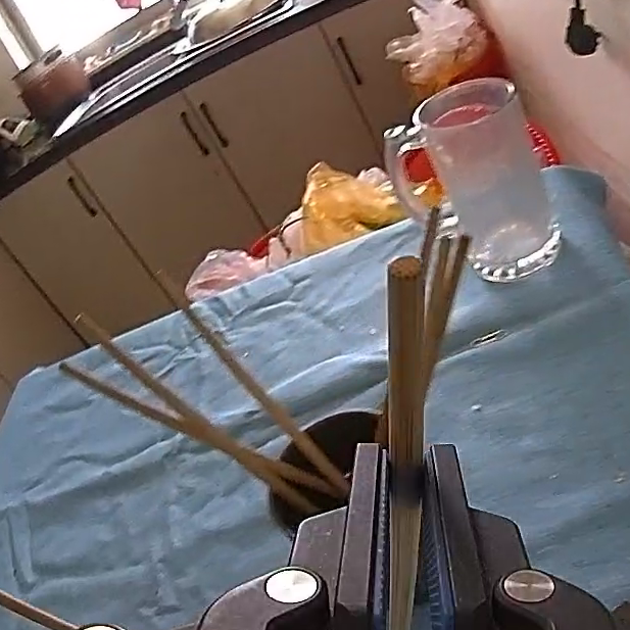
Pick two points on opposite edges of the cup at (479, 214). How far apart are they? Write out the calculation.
Actual span ~ 16.7 cm
Endpoints: (441, 92), (500, 282)
Apparent span = sqrt((500 - 441)**2 + (282 - 92)**2) = 199 px
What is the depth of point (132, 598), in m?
0.409
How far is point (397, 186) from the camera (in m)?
0.525
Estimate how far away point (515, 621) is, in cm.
7.4
